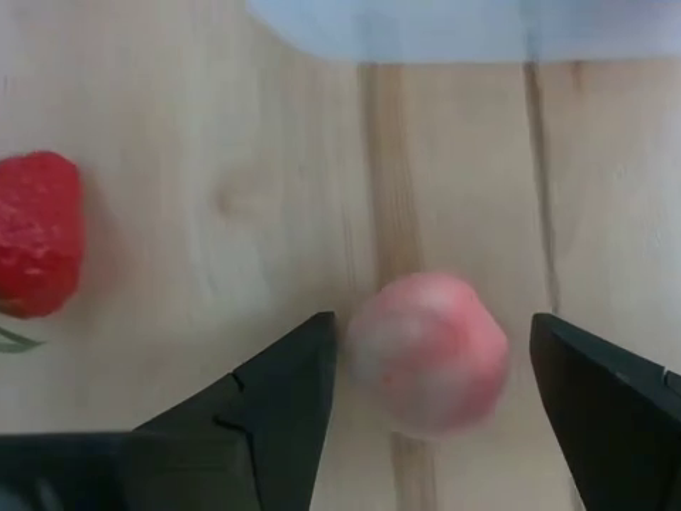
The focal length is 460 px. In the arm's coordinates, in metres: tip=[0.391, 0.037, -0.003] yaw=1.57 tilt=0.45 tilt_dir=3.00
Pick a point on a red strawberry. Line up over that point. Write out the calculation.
Red strawberry: pixel (10, 232)
Spot straight below the gripper: (447, 334)
Error right in the picture ≈ -0.084 m
Error up in the picture ≈ 0.021 m
Picture right, in the arm's axes = (cos(yaw), sin(yaw)) = (cos(1.57), sin(1.57)) = (0.001, 1.000)
Picture up, in the arm's axes = (-sin(yaw), cos(yaw)) = (-1.000, 0.001)
Move = error right × picture right + error up × picture up = -0.084 × (0.001, 1.000) + 0.021 × (-1.000, 0.001) = (-0.021, -0.084) m
Goal = tip + move = (0.391, 0.037) + (-0.021, -0.084) = (0.370, -0.047) m
Length of the move = √((-0.021)² + (-0.084)²) = 0.087 m
Lined up before moving (within 0.02 m)? 0.087 ≥ 0.02, so no
